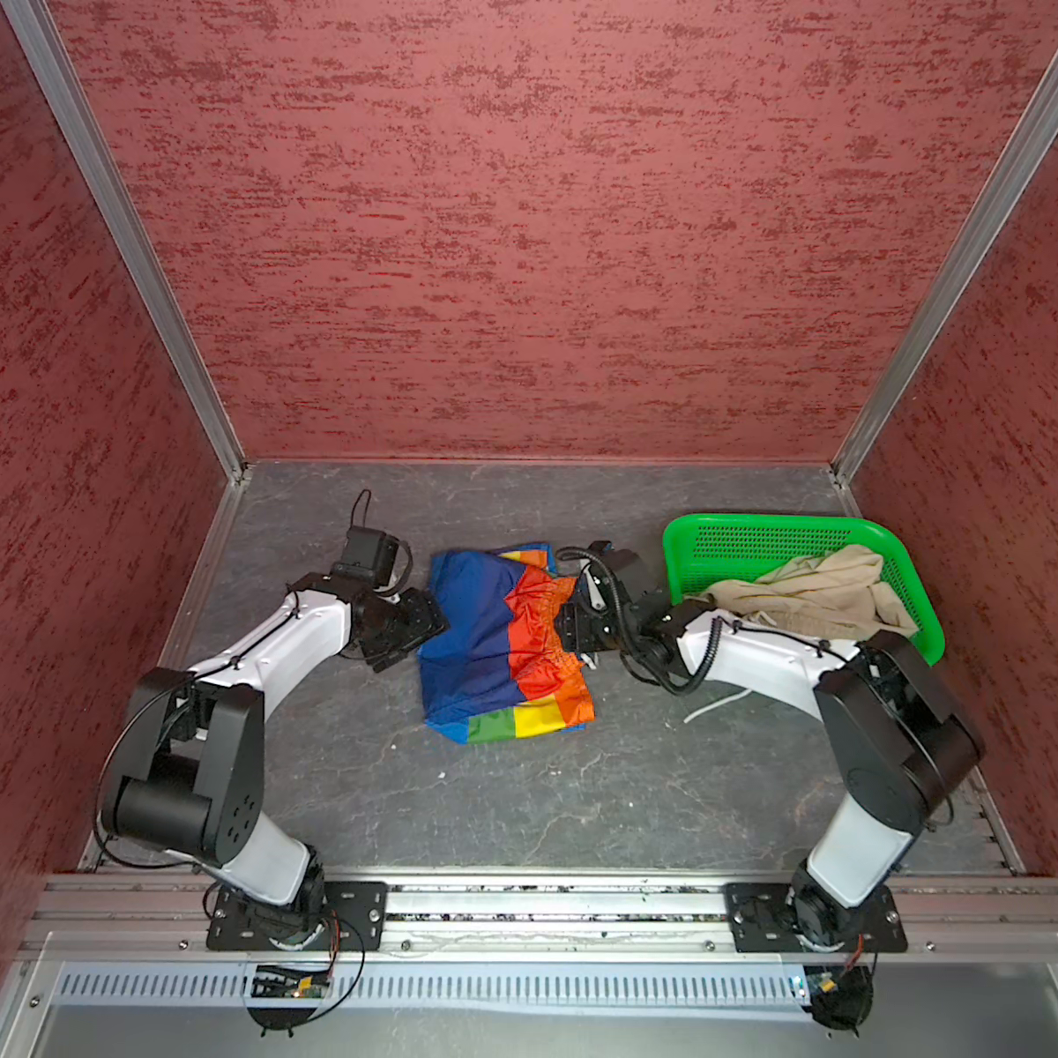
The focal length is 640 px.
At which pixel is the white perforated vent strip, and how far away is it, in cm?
(382, 987), 71.3 cm
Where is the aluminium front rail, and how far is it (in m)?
(71, 913), 0.761 m
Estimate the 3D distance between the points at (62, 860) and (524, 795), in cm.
58.7
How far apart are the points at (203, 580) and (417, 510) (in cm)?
39.0
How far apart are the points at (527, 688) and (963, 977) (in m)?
0.630
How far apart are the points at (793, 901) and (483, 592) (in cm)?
56.3
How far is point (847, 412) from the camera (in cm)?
118.5
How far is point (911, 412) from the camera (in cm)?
109.4
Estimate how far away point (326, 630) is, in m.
0.617
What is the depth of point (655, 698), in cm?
93.9
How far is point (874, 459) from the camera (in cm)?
120.4
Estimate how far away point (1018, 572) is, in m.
0.857
